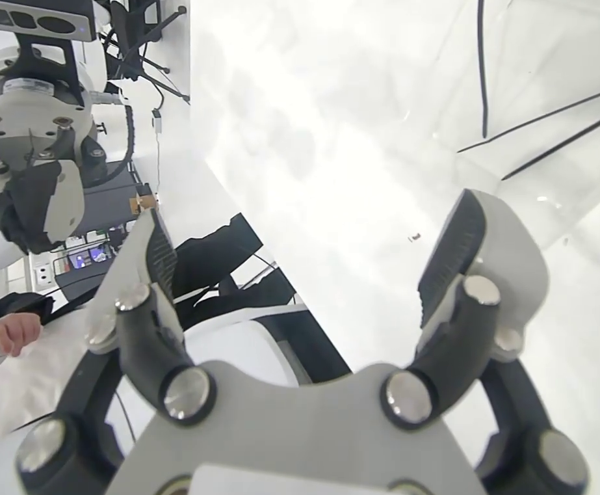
In this image, the depth of point <199, 198> is roughly 2.979 meters.
Judging by eye, point <115, 75> is 1.935 meters from the camera.
The depth of point <584, 208> is 0.144 meters.
The extra depth of point <179, 73> over point <87, 179> is 2.070 meters.
